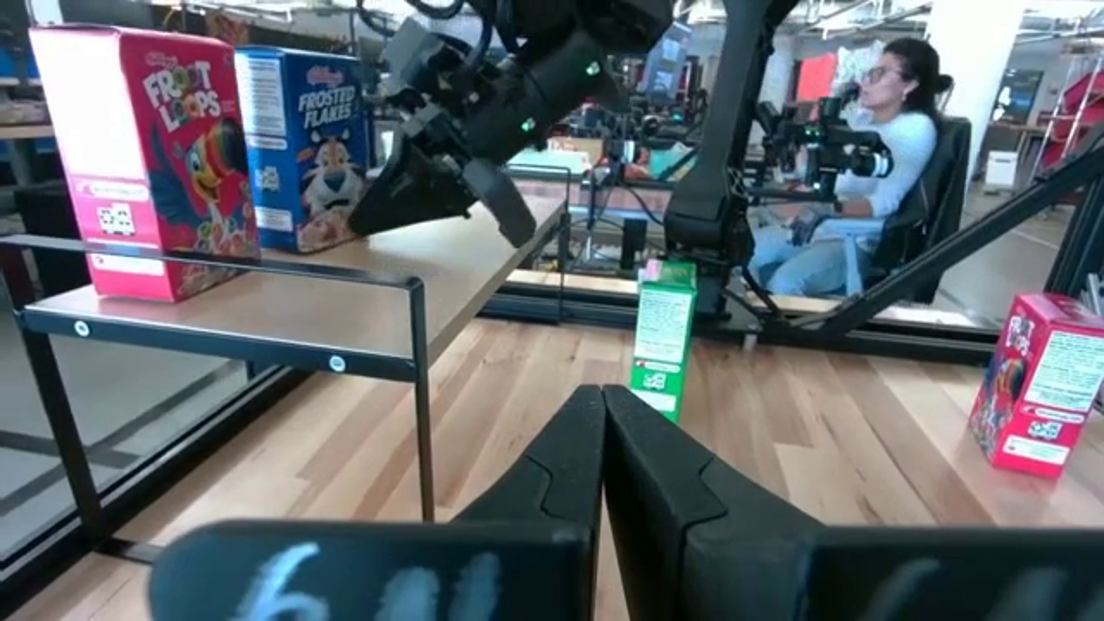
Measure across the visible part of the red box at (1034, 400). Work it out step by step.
Real size: about 13.4 cm
Endpoints: (1008, 468), (1073, 301)
Apparent size = sqrt((1073 - 1008)^2 + (468 - 301)^2) = 179 px
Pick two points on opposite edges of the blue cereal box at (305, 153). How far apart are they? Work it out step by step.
Real size: about 12.0 cm
Endpoints: (296, 50), (315, 250)
Apparent size = sqrt((315 - 296)^2 + (250 - 50)^2) = 201 px
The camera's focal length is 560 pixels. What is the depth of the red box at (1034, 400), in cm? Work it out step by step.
Depth = focal length * real size / apparent size = 560 * 13.4 / 179 = 41.9 cm
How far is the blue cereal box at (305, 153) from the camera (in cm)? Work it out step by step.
Depth = focal length * real size / apparent size = 560 * 12.0 / 201 = 33.4 cm
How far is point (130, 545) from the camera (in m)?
0.319
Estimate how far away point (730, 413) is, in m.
0.492
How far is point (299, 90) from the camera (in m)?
0.329
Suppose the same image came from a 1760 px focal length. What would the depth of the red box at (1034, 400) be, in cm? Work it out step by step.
Depth = focal length * real size / apparent size = 1760 * 13.4 / 179 = 131.8 cm
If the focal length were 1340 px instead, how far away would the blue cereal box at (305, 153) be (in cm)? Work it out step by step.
Depth = focal length * real size / apparent size = 1340 * 12.0 / 201 = 80.0 cm
